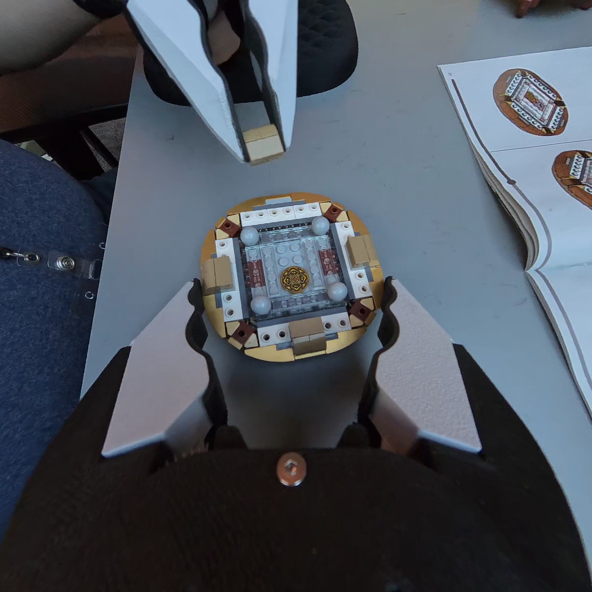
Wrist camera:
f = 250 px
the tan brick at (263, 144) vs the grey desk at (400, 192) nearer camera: the tan brick
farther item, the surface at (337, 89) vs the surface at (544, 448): the surface at (337, 89)
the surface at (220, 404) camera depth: 8 centimeters
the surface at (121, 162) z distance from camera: 20 centimeters
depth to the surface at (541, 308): 15 centimeters
